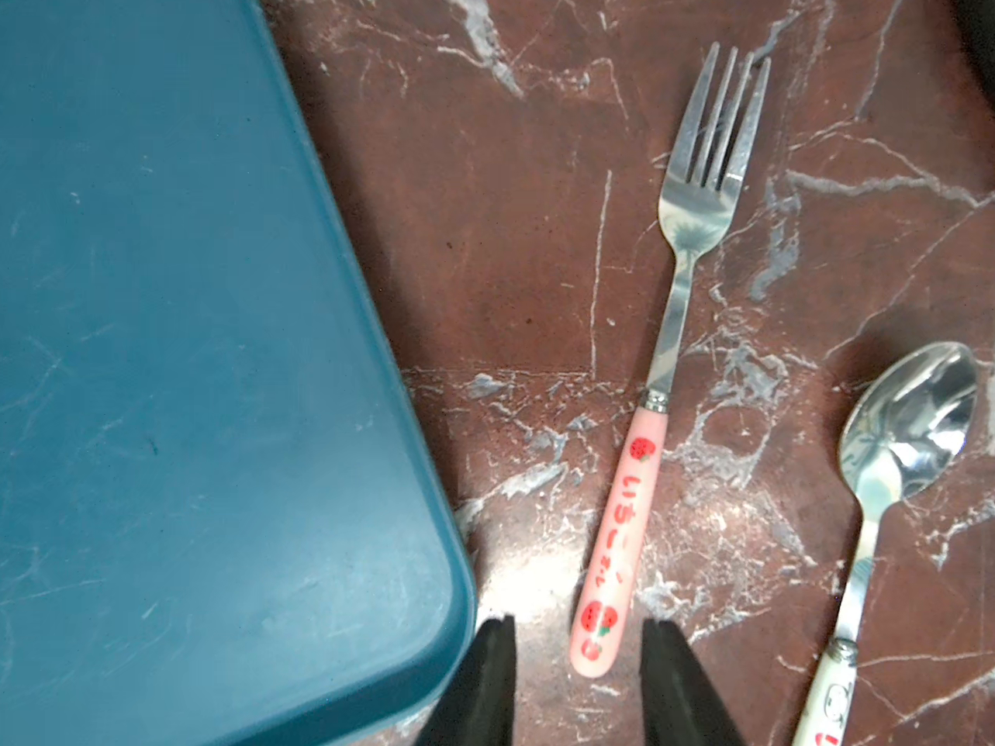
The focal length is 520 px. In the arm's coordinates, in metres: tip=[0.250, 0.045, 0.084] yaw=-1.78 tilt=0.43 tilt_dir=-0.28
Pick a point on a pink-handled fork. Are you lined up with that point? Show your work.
Pink-handled fork: pixel (619, 535)
Going straight down, the gripper lands at: (570, 509)
Gap right in the image ≈ 0.015 m
Gap up in the image ≈ -0.004 m
Image right, in the arm's axes = (cos(yaw), sin(yaw)) = (cos(-1.78), sin(-1.78)) = (-0.208, -0.978)
Image up, in the arm's axes = (-sin(yaw), cos(yaw)) = (0.978, -0.208)
Move = gap right × image right + gap up × image up = 0.015 × (-0.208, -0.978) + (-0.004) × (0.978, -0.208) = (-0.007, -0.014) m
Target = tip + move = (0.250, 0.045) + (-0.007, -0.014) = (0.243, 0.031) m
Length of the move = √((-0.007)² + (-0.014)²) = 0.016 m
Lined up (within 0.02 m)? 0.016 < 0.02, so yes
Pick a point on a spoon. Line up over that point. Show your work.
Spoon: pixel (903, 423)
Going straight down, the gripper lands at: (570, 509)
Gap right in the image ≈ 0.099 m
Gap up in the image ≈ 0.029 m
Image right, in the arm's axes = (cos(yaw), sin(yaw)) = (cos(-1.78), sin(-1.78)) = (-0.208, -0.978)
Image up, in the arm's axes = (-sin(yaw), cos(yaw)) = (0.978, -0.208)
Move = gap right × image right + gap up × image up = 0.099 × (-0.208, -0.978) + 0.029 × (0.978, -0.208) = (0.008, -0.103) m
Target = tip + move = (0.250, 0.045) + (0.008, -0.103) = (0.258, -0.058) m
Length of the move = √(0.008² + (-0.103)²) = 0.103 m
Lined up before the move (within 0.02 m)? 0.103 ≥ 0.02, so no
